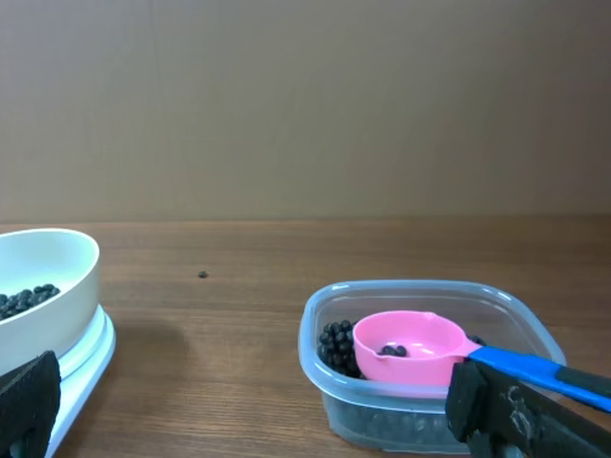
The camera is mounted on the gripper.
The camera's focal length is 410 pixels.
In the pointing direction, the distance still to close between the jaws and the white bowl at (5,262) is 10.9 inches.
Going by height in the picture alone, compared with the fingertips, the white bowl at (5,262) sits higher.
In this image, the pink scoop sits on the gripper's right.
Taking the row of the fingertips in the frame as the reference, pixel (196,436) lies below it.
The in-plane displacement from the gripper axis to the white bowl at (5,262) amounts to 9.9 inches left and 4.9 inches down.
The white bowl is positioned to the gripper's left.
